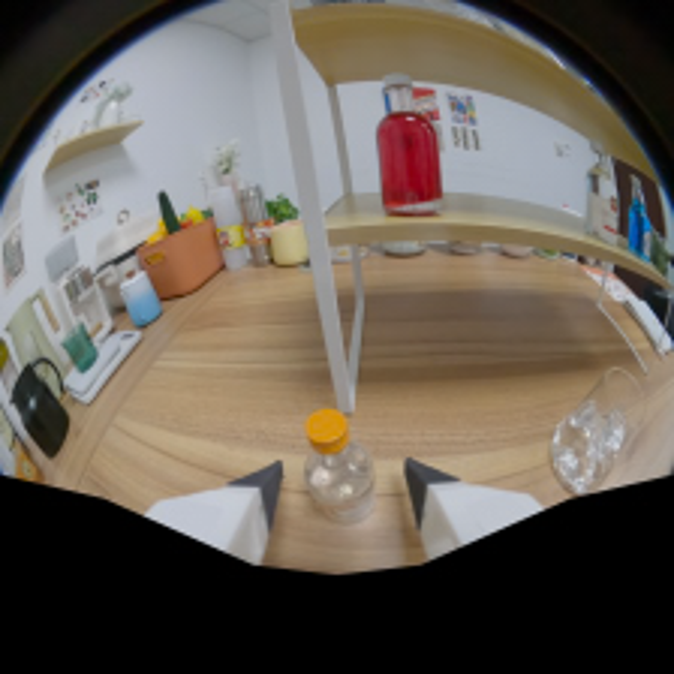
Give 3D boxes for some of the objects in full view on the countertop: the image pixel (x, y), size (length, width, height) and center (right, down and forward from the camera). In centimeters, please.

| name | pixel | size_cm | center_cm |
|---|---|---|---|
| clear bottle with orange cap | [338, 473] | [3.5, 2.9, 9.8] | [0.3, 8.1, 12.7] |

